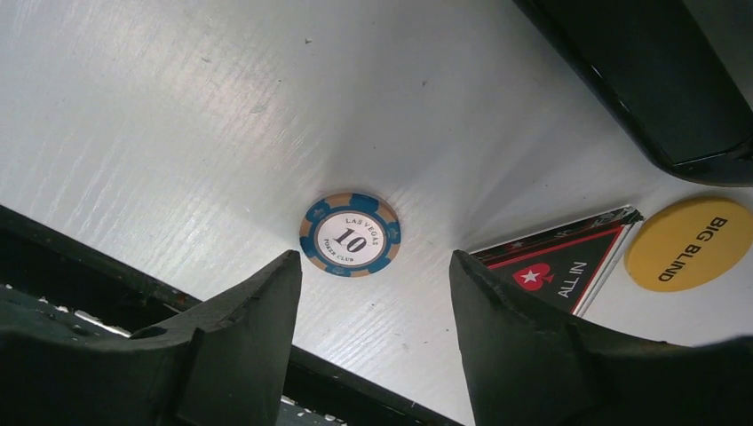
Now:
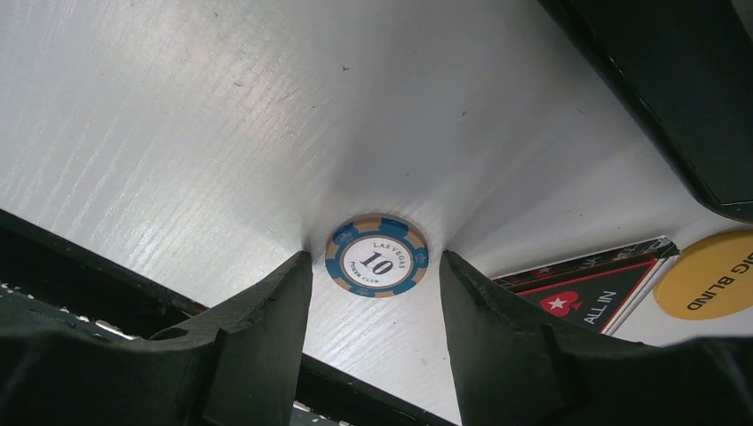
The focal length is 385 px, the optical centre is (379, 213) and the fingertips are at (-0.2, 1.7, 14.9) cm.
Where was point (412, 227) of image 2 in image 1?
[383, 202]
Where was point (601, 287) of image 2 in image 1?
[571, 257]
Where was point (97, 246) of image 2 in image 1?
[74, 230]
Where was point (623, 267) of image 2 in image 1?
[591, 235]
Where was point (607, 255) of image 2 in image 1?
[576, 225]
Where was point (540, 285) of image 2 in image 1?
[511, 257]
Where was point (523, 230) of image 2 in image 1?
[492, 202]
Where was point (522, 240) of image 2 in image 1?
[492, 212]
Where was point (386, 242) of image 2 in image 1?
[357, 217]
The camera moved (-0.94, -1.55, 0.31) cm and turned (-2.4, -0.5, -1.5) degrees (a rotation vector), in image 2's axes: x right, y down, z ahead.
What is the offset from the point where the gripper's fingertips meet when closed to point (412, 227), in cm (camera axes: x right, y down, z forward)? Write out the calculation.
Same point in image 1: (383, 202)
Lens distortion: small
Without the rotation = (383, 202) rotated by (2.4, 0.5, 1.5) degrees = (387, 186)
Parallax in y = 186 − 227 = -41 px
Pixels from centre = 186 − 213 = -27 px
Depth = (focal length × move down − pixels from centre × move ahead) / parallax = (385 × (-1.55) − (-27) × 0.31) / (-41) = (-596.75 − (-8.37)) / (-41) = -588.38 / (-41) = 14.4 cm
Right of the camera = (x − centre x) × depth / focal length = (412 − 379) × 14.4 / 385 = 1.2 cm
Down from the camera = (y − centre y) × depth / focal length = (227 − 213) × 14.4 / 385 = 0.5 cm
Offset = (right, down, depth) − fingertips = (1.2, 0.5, 14.4) − (-0.2, 1.7, 14.9) = (1.4, -1.2, -0.5) cm
If I closed now, would that point be between the fingertips? maybe
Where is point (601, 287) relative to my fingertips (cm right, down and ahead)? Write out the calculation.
Same point in image 1: (571, 257)
Lens distortion: small
Without the rotation = (571, 257) rotated by (2.4, 0.5, 1.5) degrees = (573, 246)
Parallax in y = 246 − 287 = -41 px
Pixels from centre = 246 − 213 = 33 px
Depth = (focal length × move down − pixels from centre × move ahead) / parallax = (385 × (-1.55) − 33 × 0.31) / (-41) = (-596.75 − 10.23) / (-41) = -606.98 / (-41) = 14.8 cm
Right of the camera = (x − centre x) × depth / focal length = (601 − 379) × 14.8 / 385 = 8.5 cm
Down from the camera = (y − centre y) × depth / focal length = (287 − 213) × 14.8 / 385 = 2.8 cm
Offset = (right, down, depth) − fingertips = (8.5, 2.8, 14.8) − (-0.2, 1.7, 14.9) = (8.7, 1.1, -0.1) cm
If I closed now, would that point be between the fingertips? no
